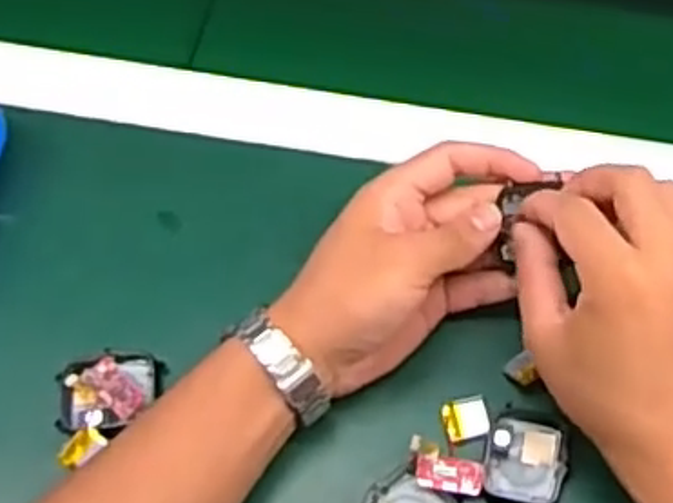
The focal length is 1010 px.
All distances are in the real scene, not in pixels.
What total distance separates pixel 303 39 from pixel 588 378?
304 mm

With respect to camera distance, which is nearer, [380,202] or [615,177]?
[615,177]

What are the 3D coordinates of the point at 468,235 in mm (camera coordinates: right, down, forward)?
(61, -7, 460)

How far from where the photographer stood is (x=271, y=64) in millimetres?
610

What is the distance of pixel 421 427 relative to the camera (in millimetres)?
476

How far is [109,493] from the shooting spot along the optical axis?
0.413 m

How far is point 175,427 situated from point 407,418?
0.112 metres

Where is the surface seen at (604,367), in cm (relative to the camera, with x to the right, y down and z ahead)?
(10.7, 4.6, 39.3)

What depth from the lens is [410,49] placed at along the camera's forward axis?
24.63 inches

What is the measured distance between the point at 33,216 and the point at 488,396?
249mm

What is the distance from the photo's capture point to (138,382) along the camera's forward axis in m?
0.486

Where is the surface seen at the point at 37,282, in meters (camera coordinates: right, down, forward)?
(-0.147, 0.015, 0.529)

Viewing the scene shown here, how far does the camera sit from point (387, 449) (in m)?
0.472

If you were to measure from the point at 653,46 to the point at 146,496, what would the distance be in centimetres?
39.9

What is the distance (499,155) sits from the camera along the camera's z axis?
0.463 metres

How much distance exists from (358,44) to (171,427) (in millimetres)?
289

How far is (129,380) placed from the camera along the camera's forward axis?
485mm

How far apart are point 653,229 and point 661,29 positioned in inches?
9.98

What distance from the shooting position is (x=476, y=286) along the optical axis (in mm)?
485
